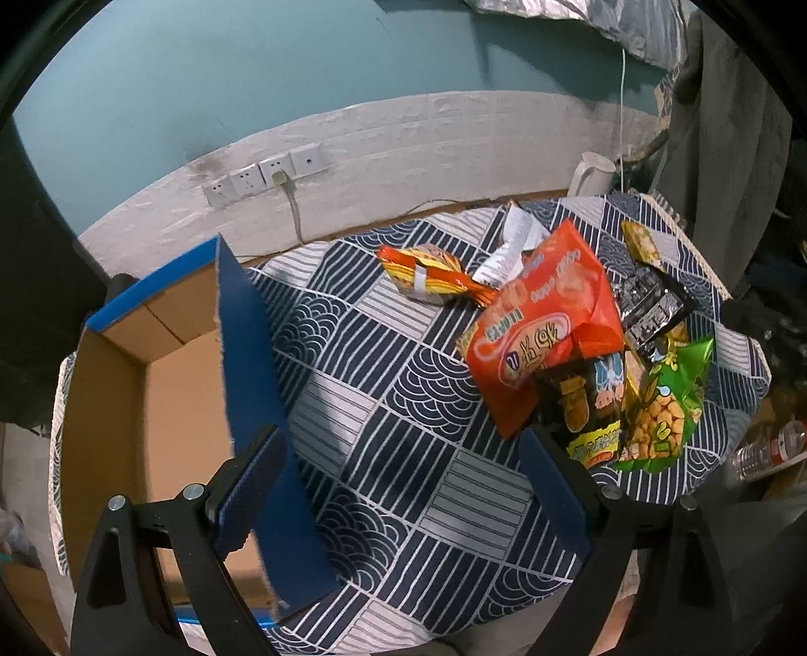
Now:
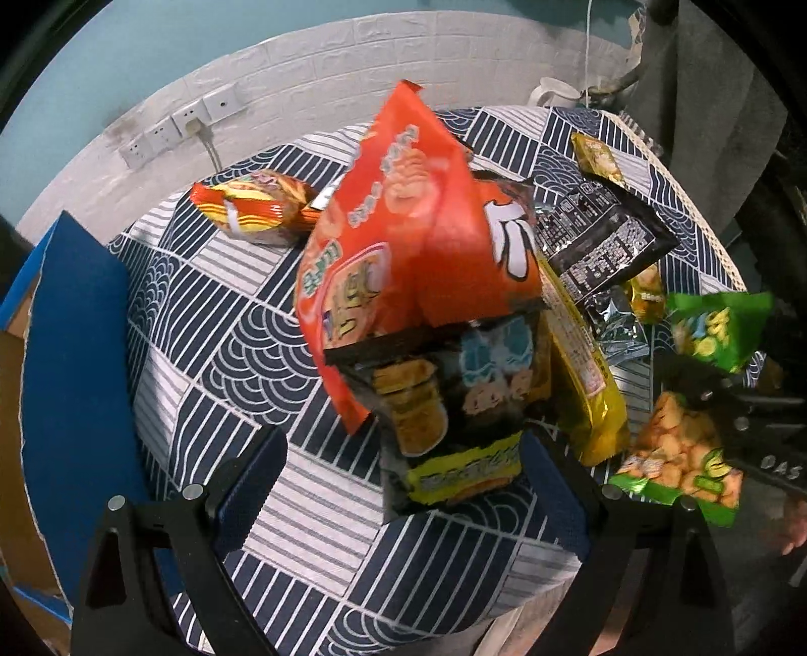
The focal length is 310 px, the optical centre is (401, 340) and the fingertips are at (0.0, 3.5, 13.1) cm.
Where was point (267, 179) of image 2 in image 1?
[437, 253]
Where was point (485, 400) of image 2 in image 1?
[604, 401]
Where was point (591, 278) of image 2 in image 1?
[644, 334]
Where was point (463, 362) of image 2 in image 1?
[596, 378]
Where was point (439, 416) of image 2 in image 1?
[585, 408]
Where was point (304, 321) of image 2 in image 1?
[480, 359]
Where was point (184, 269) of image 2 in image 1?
[352, 312]
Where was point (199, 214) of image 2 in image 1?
[354, 267]
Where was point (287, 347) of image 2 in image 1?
[453, 380]
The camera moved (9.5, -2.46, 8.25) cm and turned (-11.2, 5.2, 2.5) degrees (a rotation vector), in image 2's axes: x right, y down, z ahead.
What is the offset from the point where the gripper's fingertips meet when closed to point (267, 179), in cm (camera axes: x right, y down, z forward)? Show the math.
Match in image 1: (437, 253)
Lens distortion: too large to triangulate
Estimated depth: about 17.5 cm
Right of the camera: about -9.1 cm
Down from the camera: about -10.8 cm
Offset = (right, down, depth) - fingertips = (-9.1, -10.8, 17.5) - (0.0, 3.5, 13.1) = (-9.1, -14.3, 4.4) cm
Would the fingertips close on that exact spot? no
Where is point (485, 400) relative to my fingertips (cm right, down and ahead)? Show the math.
Match in image 1: (604, 401)
Lens distortion: too large to triangulate
Estimated depth: about 11.9 cm
Right of the camera = (x - centre x) * depth / focal length = (485 - 401) * 11.9 / 310 = 3.2 cm
Down from the camera = (y - centre y) * depth / focal length = (400 - 340) * 11.9 / 310 = 2.3 cm
Offset = (right, down, depth) - fingertips = (3.2, 2.3, 11.9) - (0.0, 3.5, 13.1) = (3.2, -1.2, -1.2) cm
Would the fingertips close on that exact spot? maybe
